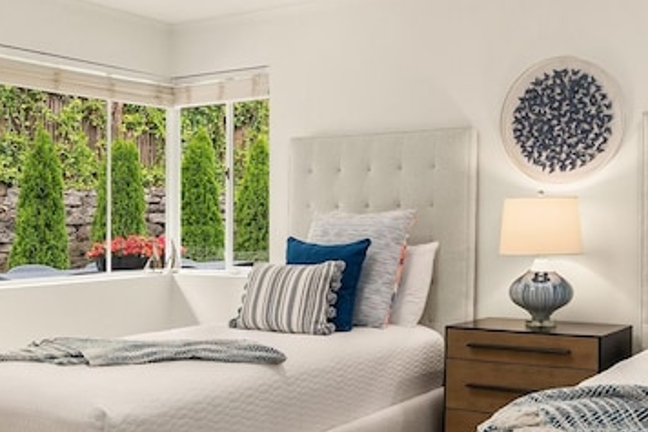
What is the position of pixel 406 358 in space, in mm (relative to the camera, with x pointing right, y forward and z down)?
(373, 3676, 637)

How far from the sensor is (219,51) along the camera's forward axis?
5.32 m

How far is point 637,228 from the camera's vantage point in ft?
12.0

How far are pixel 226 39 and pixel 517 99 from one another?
208 cm

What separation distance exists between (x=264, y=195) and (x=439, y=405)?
1.98 metres

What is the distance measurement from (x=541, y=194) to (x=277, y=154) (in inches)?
68.2

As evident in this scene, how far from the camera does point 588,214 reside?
3814 mm

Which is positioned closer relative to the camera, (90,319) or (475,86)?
(475,86)

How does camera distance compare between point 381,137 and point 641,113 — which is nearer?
point 641,113

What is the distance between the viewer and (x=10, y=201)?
4831mm

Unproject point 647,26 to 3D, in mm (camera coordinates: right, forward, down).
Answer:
(1479, 3651, -870)

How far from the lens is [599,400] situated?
2.06m

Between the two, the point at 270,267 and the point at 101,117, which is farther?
the point at 101,117

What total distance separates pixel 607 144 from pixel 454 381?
131 cm

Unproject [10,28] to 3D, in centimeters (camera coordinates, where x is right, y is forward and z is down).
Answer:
(-167, 467, -101)

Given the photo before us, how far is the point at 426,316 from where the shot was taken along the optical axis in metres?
4.25

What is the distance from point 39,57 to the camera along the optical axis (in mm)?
4829

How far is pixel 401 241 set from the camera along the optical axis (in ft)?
13.3

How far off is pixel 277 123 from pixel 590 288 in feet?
7.06

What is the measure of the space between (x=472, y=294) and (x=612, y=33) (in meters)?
1.44

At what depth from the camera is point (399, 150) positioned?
4.37 metres

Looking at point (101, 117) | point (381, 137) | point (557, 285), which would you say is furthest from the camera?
point (101, 117)

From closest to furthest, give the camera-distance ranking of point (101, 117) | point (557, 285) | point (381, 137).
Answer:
point (557, 285), point (381, 137), point (101, 117)
